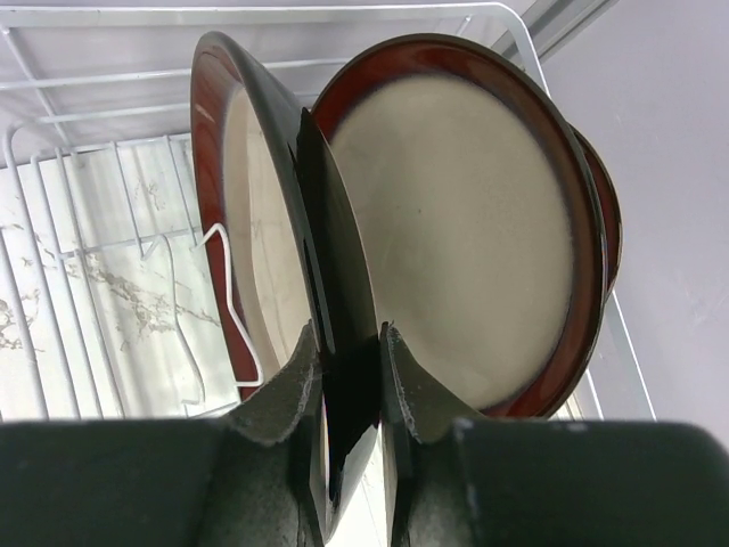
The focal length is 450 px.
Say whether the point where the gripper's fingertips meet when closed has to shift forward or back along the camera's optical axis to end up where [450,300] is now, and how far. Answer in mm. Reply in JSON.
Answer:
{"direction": "forward", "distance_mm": 61}

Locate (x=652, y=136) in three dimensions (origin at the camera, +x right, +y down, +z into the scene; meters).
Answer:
(0.198, -0.094, 0.300)

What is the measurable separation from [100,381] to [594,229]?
0.893 feet

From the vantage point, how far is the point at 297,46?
0.834 feet

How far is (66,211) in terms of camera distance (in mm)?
271

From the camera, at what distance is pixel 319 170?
0.124m

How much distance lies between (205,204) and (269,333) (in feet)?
0.266

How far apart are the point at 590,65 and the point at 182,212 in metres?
0.307

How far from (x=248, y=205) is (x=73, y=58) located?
0.335 feet

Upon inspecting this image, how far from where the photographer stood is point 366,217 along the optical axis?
246mm

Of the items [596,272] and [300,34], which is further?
[300,34]

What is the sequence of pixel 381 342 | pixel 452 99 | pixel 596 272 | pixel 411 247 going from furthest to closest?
pixel 411 247
pixel 452 99
pixel 596 272
pixel 381 342

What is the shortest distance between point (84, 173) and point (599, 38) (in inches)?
14.06

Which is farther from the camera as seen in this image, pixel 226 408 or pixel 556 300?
pixel 226 408

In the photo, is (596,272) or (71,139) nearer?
(596,272)

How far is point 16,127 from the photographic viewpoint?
9.27 inches

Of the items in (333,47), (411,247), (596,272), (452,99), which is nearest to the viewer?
(596,272)

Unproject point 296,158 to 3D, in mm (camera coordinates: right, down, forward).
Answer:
(-17, -29, 112)

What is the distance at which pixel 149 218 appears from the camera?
0.287 meters

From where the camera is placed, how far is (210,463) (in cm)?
3.5

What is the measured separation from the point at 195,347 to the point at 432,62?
0.709 ft

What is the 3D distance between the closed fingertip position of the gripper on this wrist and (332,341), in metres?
0.045

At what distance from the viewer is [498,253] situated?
18.6cm

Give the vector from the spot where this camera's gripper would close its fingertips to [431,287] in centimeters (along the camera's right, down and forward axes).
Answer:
(3.6, -1.4, 7.0)

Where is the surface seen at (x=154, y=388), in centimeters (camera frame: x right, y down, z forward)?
(-12.8, 7.0, 27.2)

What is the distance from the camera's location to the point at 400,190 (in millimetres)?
223

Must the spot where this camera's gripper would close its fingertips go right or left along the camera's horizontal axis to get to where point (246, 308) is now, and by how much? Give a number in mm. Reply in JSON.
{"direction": "left", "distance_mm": 64}
